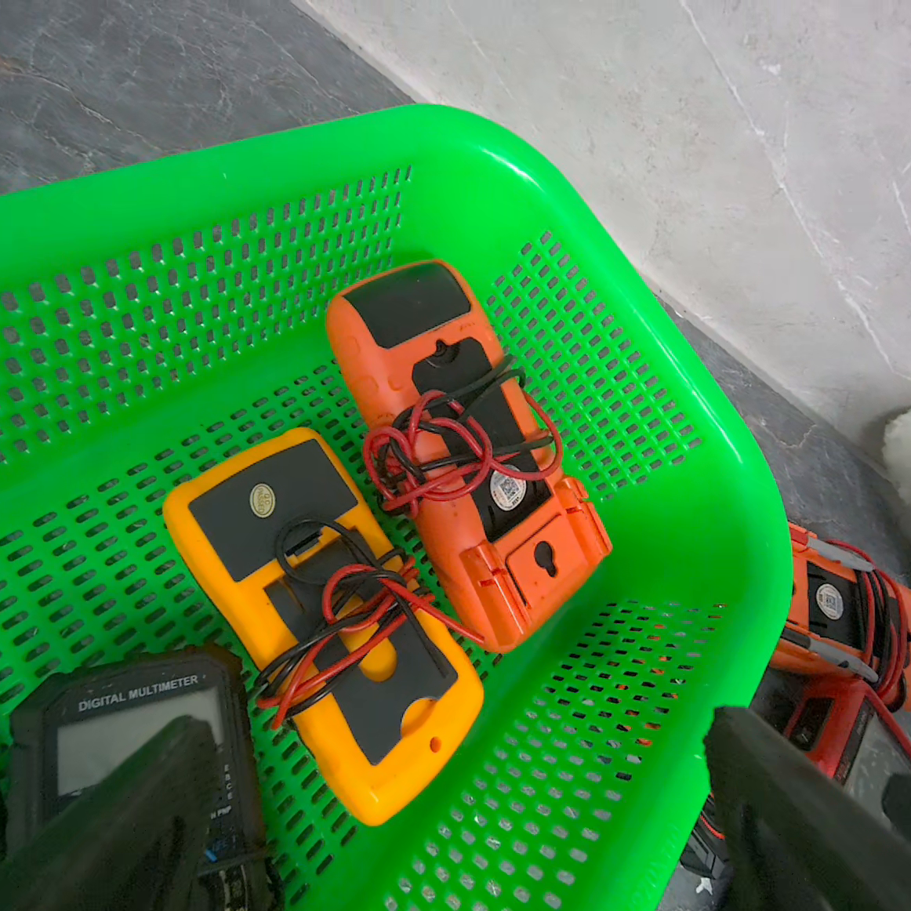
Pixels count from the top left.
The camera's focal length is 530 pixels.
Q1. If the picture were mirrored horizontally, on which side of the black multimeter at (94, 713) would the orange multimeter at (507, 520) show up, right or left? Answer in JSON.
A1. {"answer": "left"}

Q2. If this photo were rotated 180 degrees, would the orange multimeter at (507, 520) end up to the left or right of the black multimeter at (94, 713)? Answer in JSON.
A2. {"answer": "left"}

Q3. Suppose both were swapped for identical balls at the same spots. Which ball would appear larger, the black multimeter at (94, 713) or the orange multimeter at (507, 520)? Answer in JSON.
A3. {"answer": "the black multimeter"}

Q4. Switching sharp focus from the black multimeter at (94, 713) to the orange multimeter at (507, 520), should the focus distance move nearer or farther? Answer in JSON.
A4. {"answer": "farther"}

